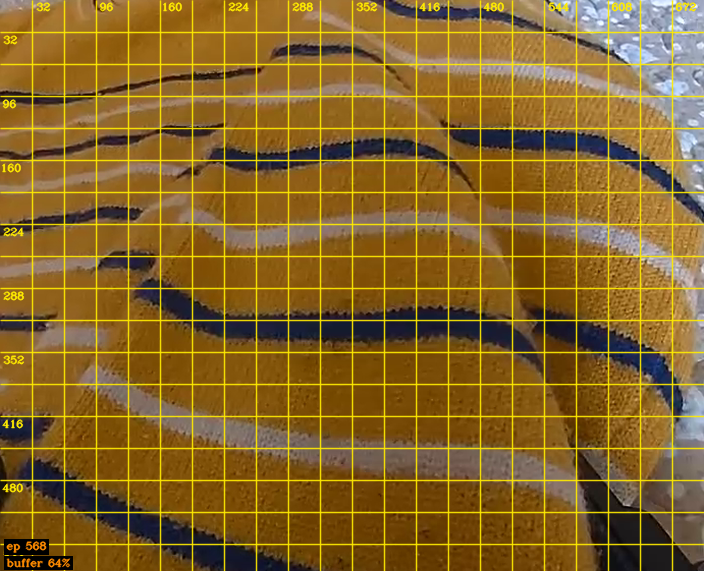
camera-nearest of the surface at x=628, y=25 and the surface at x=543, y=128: the surface at x=543, y=128
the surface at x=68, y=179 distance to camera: 19.4 centimeters
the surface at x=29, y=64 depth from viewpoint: 25.1 centimeters
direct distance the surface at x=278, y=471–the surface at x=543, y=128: 9.7 centimeters
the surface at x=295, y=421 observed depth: 9.6 centimeters
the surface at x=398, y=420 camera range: 9.2 centimeters
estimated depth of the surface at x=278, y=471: 9.1 centimeters
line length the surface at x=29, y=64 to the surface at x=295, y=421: 24.4 centimeters
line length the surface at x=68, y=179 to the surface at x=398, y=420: 15.5 centimeters
